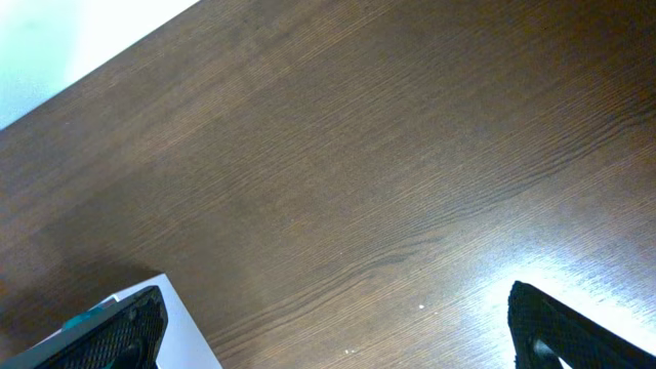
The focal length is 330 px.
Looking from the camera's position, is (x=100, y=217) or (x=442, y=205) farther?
(x=100, y=217)

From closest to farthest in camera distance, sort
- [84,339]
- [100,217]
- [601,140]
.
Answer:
1. [84,339]
2. [601,140]
3. [100,217]

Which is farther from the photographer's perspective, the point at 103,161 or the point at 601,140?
the point at 103,161

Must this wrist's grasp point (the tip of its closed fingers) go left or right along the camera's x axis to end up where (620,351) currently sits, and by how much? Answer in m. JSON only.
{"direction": "right", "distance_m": 0.055}

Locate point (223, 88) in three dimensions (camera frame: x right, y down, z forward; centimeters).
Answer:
(-13.1, -12.3, 43.0)

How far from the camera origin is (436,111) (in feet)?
1.329

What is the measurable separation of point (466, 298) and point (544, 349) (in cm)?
35.9

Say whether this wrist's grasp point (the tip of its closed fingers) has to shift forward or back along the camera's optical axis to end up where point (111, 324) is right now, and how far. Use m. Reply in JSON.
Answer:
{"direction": "back", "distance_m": 0.023}

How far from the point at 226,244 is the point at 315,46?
0.904ft

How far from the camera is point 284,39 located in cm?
42.5

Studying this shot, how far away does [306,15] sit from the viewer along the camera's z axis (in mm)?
423

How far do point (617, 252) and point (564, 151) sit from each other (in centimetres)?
13.1

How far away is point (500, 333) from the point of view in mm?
391

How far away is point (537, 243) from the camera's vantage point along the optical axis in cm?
39.0

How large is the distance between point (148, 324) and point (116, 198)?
42.9 centimetres

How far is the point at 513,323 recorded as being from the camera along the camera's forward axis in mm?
90

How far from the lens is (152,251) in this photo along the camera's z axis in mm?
431

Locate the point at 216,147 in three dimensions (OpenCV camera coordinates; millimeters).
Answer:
(-139, -47, 428)

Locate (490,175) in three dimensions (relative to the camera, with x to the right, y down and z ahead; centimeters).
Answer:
(19.8, -0.9, 39.7)

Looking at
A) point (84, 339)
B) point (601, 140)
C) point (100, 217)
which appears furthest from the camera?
point (100, 217)

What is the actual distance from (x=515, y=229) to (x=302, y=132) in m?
0.281

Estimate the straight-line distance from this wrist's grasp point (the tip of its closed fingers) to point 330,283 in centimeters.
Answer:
32.7

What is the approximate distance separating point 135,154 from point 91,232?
4.74 inches

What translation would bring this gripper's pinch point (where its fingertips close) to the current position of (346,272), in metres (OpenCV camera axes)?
(0.027, 0.074, 0.314)

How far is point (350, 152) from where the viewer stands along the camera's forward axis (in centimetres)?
41.3

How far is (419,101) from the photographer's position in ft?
1.336

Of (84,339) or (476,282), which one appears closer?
(84,339)
